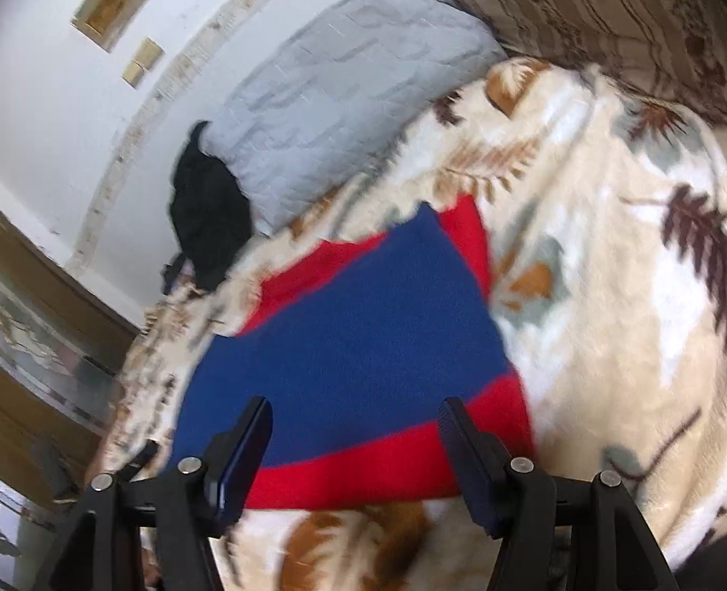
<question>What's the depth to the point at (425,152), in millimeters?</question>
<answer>404</answer>
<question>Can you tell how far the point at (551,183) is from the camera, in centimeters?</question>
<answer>20.5</answer>
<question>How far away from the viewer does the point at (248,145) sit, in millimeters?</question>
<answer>556</answer>
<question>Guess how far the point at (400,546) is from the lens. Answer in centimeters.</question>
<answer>12.9</answer>
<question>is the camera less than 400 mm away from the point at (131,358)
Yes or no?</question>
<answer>no</answer>
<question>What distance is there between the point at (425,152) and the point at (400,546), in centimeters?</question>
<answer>43.0</answer>
